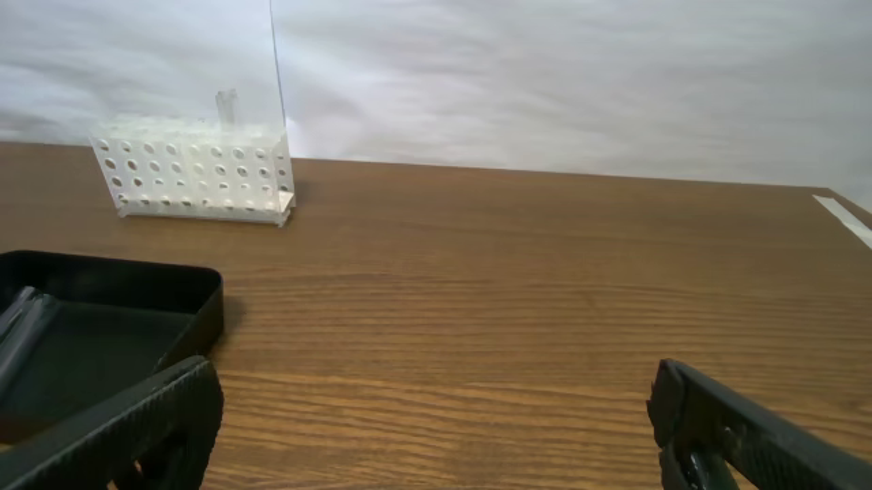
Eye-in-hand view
What's the biggest dimension of the white rack at (188,169)? Measure in centimetres. Return JSON.
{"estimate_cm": 19.0}
Hey, how wide's the white rack at (188,169)? Measure in centimetres. Return JSON.
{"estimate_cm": 10.1}
what is distance of the white rack at (188,169) to the camera
Measure in centimetres. Return JSON.
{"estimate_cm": 44.8}
